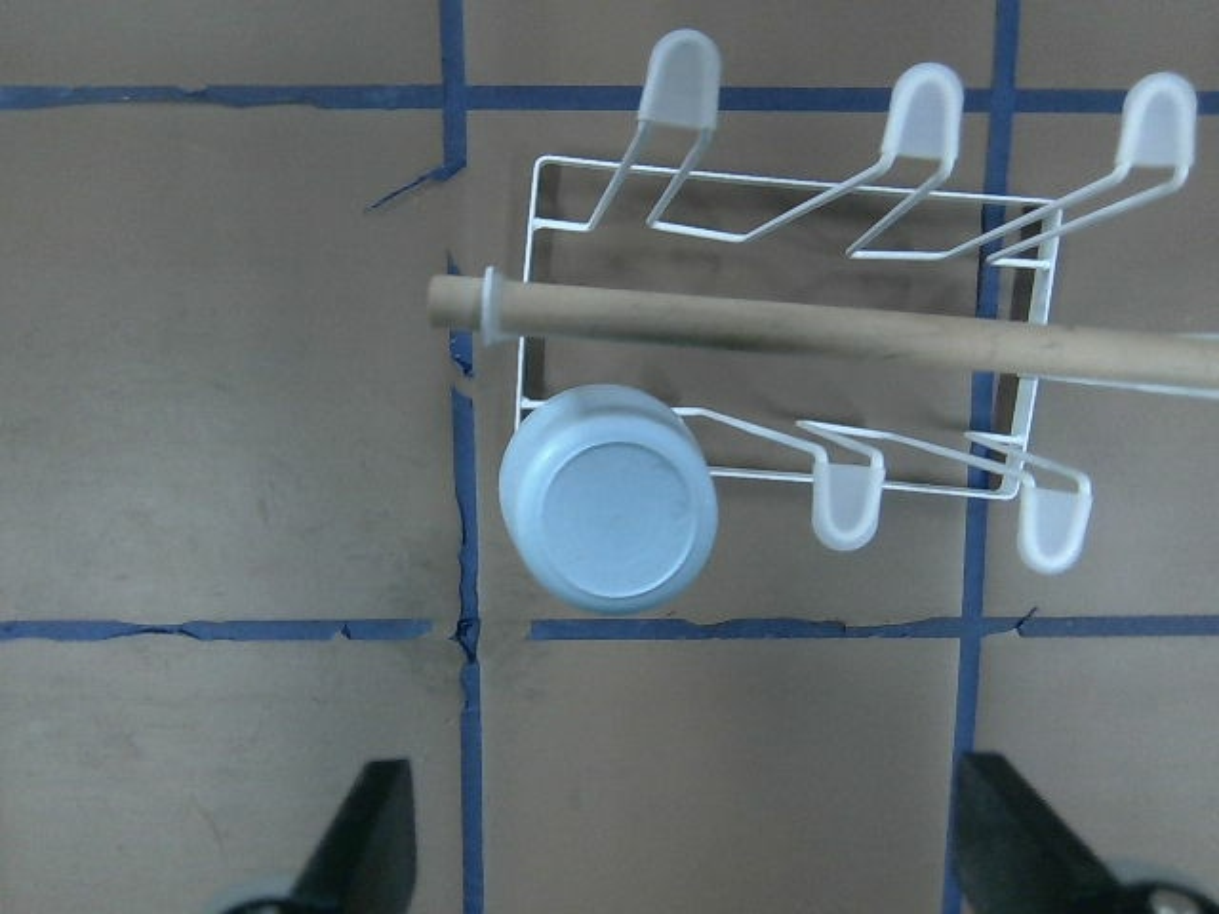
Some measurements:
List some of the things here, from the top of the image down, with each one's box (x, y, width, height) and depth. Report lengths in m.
- white wire rack: [524, 30, 672, 543], 0.250 m
- wooden dowel: [429, 276, 790, 112], 0.219 m
- light blue cup: [499, 385, 219, 228], 0.243 m

